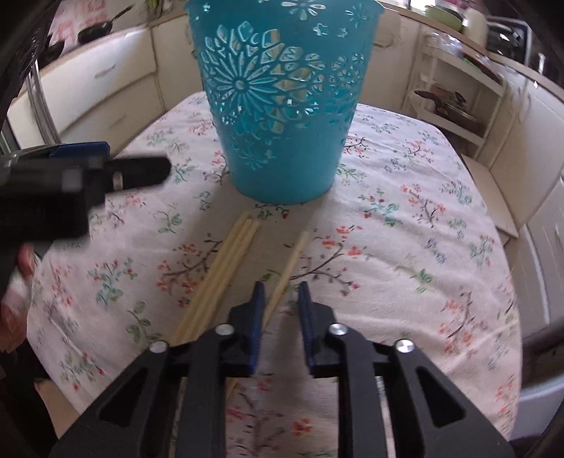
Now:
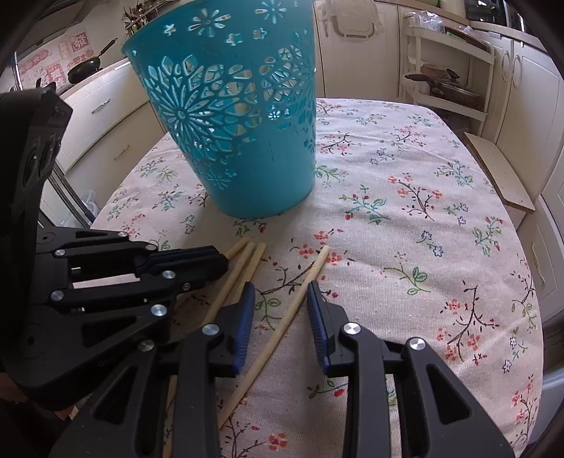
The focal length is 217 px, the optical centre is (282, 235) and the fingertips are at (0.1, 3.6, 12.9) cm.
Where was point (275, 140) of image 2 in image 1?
[322, 132]
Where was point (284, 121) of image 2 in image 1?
[335, 116]
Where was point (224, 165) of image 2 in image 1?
[267, 145]
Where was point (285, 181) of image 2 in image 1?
[316, 173]
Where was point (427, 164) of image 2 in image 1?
[433, 180]
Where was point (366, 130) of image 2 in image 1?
[381, 138]
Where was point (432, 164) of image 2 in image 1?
[438, 180]
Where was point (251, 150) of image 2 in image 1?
[298, 137]
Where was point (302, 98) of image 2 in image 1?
[353, 99]
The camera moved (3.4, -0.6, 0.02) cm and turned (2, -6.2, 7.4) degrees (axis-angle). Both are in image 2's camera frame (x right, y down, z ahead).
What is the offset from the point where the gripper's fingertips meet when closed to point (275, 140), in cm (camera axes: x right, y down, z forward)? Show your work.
Match in image 1: (322, 132)
Lens distortion: small
Corrected for the turn = (322, 132) rotated by (-2, 6.2, -7.4) degrees = (333, 133)
Parallax in x = 333 - 275 = 58 px
Pixels from centre = 333 - 282 = 51 px
Depth = (focal length * move right - pixels from centre * move ahead) / parallax = (217 * 3.4 - 51 * 0.02) / 58 = (737.8 - 1.02) / 58 = 736.78 / 58 = 12.7 cm
Right of the camera: about -0.4 cm
Down from the camera: about -6.0 cm
From the fingertips = (right, down, depth) - fingertips = (-0.4, -6.0, 12.7) - (0.1, 3.6, 12.9) = (-0.5, -9.6, -0.2) cm
Is that point where the fingertips would close? no
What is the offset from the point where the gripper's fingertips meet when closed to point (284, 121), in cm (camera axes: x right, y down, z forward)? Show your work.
Match in image 1: (335, 116)
Lens distortion: large, but it mostly cancels out here
Corrected for the turn = (335, 116) rotated by (-2, 6.2, -7.4) degrees = (344, 115)
Parallax in x = 344 - 284 = 60 px
Pixels from centre = 344 - 282 = 62 px
Depth = (focal length * move right - pixels from centre * move ahead) / parallax = (217 * 3.4 - 62 * 0.02) / 60 = (737.8 - 1.24) / 60 = 736.56 / 60 = 12.3 cm
Right of the camera: about 0.2 cm
Down from the camera: about -7.2 cm
From the fingertips = (right, down, depth) - fingertips = (0.2, -7.2, 12.3) - (0.1, 3.6, 12.9) = (0.1, -10.8, -0.6) cm
Is that point where the fingertips would close? no
